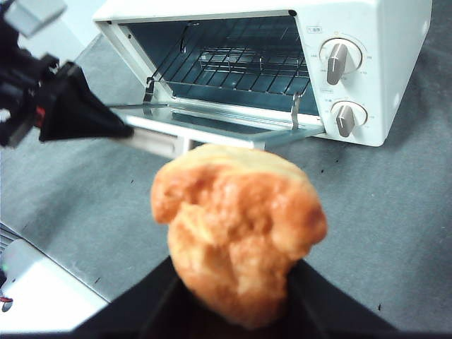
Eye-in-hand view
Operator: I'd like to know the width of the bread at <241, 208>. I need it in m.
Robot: 0.043 m
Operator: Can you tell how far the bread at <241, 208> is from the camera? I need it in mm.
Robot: 79 mm
